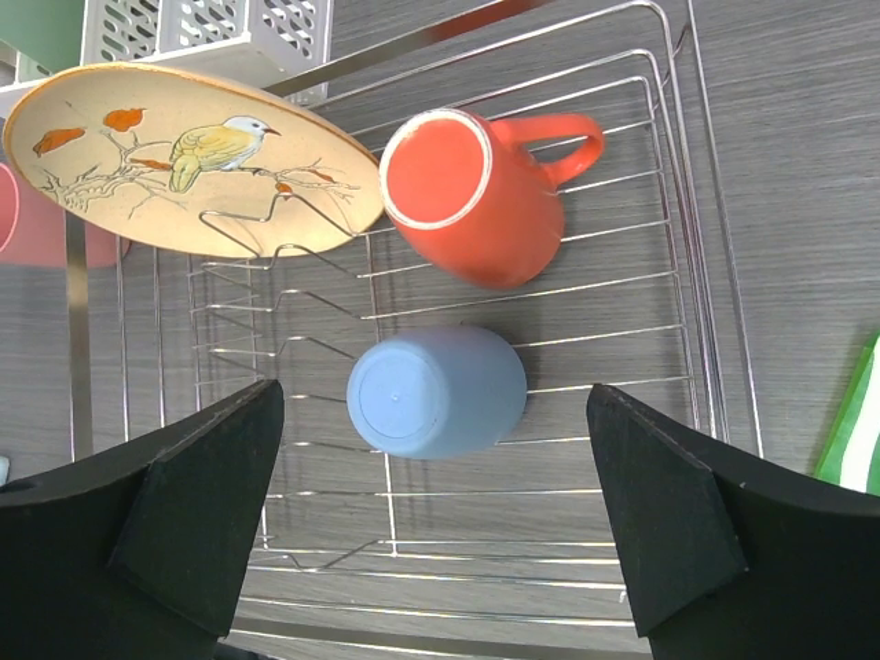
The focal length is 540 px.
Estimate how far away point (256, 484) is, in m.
0.129
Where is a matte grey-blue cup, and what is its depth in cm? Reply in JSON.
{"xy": [435, 392], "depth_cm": 23.4}
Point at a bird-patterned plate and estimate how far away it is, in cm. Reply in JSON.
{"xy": [175, 158], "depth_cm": 31.0}
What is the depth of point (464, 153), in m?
0.239
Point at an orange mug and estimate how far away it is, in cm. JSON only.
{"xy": [475, 205], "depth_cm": 23.5}
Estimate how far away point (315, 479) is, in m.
0.410
